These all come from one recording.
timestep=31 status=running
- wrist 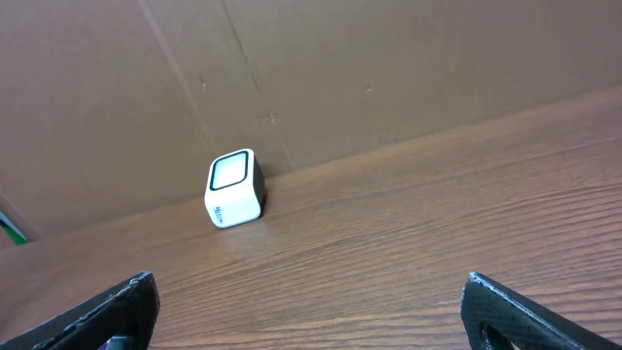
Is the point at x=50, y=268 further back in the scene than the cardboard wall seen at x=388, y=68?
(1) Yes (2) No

1

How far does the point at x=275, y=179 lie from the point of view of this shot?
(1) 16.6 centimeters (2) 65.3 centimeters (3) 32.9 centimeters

2

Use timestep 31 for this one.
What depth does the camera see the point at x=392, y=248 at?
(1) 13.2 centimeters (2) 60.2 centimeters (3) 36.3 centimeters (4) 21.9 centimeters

3

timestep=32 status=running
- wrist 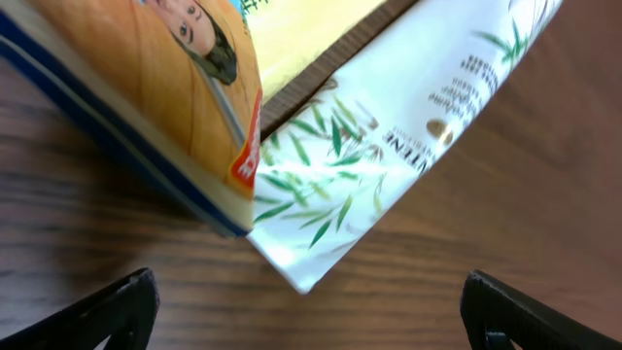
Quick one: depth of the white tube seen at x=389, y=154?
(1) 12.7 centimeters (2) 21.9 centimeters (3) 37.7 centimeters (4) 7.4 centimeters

1

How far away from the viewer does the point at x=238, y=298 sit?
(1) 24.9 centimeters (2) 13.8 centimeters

2

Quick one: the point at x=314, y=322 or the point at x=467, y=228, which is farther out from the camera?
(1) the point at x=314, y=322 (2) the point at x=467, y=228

2

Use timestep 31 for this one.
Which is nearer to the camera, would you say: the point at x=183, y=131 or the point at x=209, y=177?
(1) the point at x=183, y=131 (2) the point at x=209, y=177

2

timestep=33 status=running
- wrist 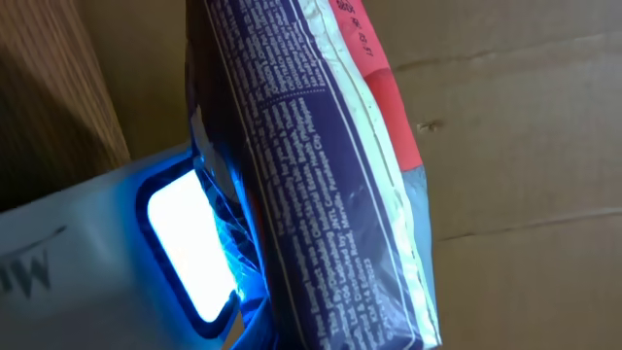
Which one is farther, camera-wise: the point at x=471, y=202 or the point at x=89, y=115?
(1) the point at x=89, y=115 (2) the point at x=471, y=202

2

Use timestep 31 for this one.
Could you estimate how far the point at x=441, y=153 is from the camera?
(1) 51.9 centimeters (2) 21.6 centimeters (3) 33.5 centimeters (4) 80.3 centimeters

1

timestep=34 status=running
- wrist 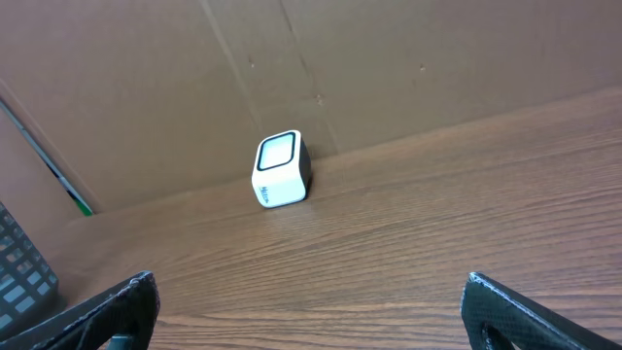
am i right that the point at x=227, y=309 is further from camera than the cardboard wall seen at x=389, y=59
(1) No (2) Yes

1

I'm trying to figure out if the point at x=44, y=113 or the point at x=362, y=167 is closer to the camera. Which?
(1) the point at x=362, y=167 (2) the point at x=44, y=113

1

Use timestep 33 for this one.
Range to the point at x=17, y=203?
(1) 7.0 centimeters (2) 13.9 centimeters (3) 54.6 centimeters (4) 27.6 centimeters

2

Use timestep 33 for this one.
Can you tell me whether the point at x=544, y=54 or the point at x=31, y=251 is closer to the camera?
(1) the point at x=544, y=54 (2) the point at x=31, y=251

2

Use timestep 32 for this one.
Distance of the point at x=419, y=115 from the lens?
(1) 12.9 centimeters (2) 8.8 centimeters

1

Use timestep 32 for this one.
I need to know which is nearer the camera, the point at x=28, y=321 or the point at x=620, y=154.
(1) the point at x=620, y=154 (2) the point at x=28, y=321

2

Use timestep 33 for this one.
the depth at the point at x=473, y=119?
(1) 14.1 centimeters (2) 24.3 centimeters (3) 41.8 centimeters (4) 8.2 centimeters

2

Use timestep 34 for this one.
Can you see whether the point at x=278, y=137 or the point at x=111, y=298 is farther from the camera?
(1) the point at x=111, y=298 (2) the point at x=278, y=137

2

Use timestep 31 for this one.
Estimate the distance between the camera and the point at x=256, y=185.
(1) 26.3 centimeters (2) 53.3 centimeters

2

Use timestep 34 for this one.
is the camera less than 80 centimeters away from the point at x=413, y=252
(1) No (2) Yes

2

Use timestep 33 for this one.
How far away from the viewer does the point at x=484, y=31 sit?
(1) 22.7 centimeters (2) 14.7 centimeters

1

